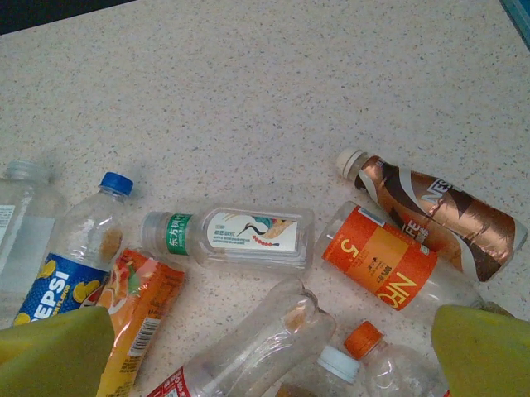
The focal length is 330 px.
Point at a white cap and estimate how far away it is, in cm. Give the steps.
Pixel: (338, 362)
Edge pixels: (321, 353), (356, 374)
Size in pixels = sqrt((356 - 321)^2 + (374 - 353)^2) = 41 px
Actual size ≈ 2.9 cm
Distance from the camera = focal length * actual size / size in pixels = 330 * 2.9 / 41 = 23.3 cm
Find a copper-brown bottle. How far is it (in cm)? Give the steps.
Pixel: (435, 213)
Edge pixels: (348, 150), (510, 260)
Size in pixels = sqrt((510 - 348)^2 + (260 - 150)^2) = 196 px
Actual size ≈ 15.8 cm
Distance from the camera = focal length * actual size / size in pixels = 330 * 15.8 / 196 = 26.6 cm
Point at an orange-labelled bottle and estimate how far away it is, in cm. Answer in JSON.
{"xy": [385, 266], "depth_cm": 25.1}
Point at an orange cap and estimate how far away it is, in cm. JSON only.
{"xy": [363, 337], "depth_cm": 26.0}
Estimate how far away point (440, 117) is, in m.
0.349
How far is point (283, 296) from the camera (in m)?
0.267
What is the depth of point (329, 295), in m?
0.304
